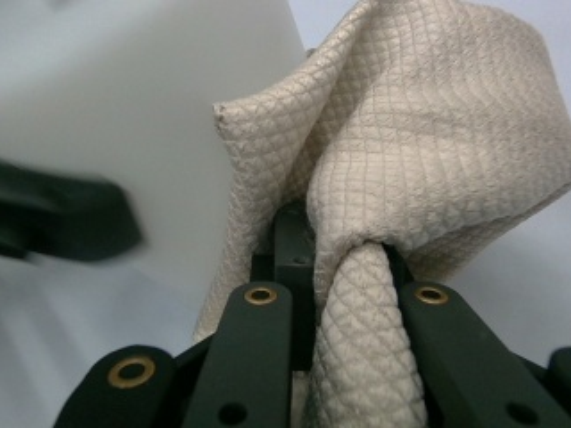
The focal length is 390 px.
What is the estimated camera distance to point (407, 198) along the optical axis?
82 millimetres

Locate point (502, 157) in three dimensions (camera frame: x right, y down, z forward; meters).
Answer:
(0.048, -0.012, 0.085)

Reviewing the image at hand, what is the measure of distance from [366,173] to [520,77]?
4.5 centimetres

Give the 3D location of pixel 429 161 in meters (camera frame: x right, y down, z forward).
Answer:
(0.032, -0.012, 0.085)

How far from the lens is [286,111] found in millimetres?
88

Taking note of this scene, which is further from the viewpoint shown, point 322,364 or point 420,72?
point 420,72

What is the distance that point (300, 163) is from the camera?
107 millimetres

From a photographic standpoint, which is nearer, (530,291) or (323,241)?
(323,241)

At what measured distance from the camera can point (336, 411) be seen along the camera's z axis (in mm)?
63

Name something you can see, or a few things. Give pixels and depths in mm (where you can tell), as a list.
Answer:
- beige cloth [411,168]: 85 mm
- canister [118,107]

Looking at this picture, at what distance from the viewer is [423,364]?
62 mm

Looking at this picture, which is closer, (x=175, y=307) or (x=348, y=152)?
(x=348, y=152)

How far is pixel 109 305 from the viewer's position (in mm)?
197

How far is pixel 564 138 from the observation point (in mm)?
89

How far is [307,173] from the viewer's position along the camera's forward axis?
109 millimetres

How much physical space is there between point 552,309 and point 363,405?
10.2 cm

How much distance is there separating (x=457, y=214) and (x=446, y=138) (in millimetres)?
18
